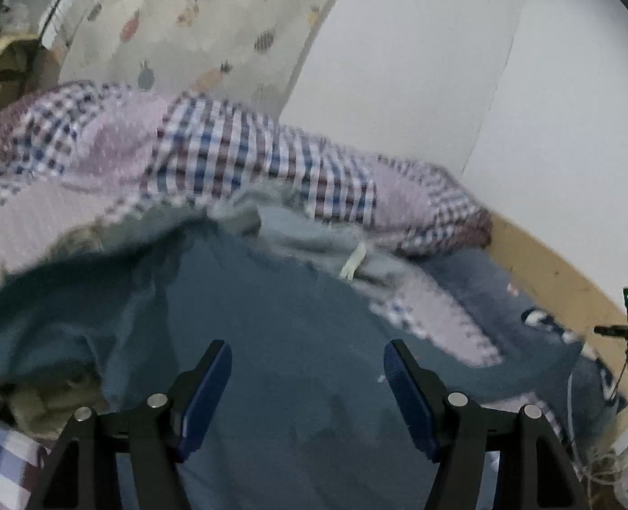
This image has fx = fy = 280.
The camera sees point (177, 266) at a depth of 281 millimeters.
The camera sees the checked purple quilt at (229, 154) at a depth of 633 millimeters.
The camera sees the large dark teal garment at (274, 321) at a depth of 311 millimeters.
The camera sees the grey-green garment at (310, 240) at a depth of 565 millimeters.
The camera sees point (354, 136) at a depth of 1199 millimeters.
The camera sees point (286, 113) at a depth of 1069 millimeters.
